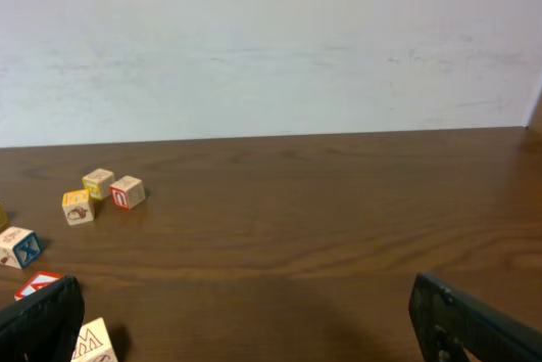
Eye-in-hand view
Euclidean distance to the lettered block seen at (96, 346) from fingertips (centimeters): 19
